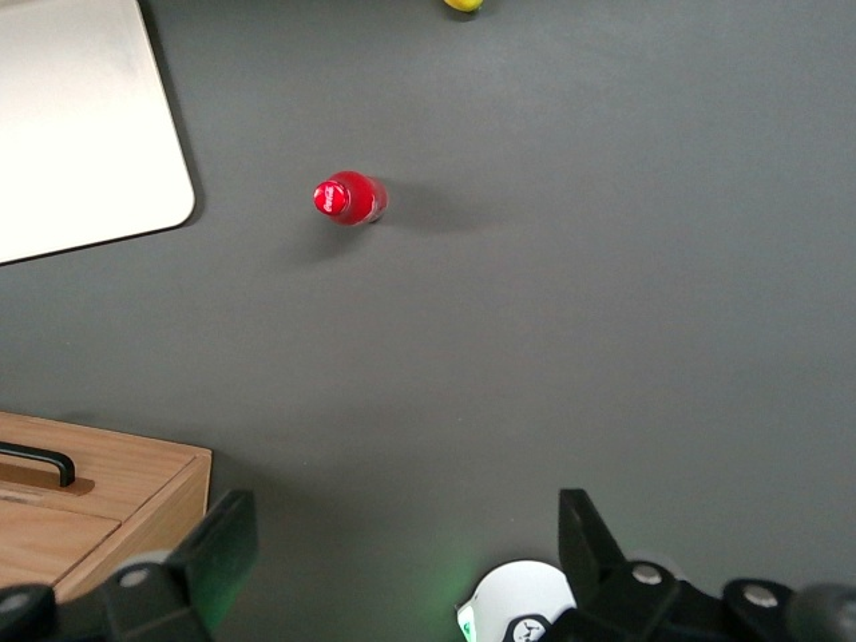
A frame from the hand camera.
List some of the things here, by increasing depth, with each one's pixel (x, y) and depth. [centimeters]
- red bottle: [349, 198], 47.7 cm
- wooden drawer box: [129, 495], 56.0 cm
- silver laptop: [91, 153], 59.4 cm

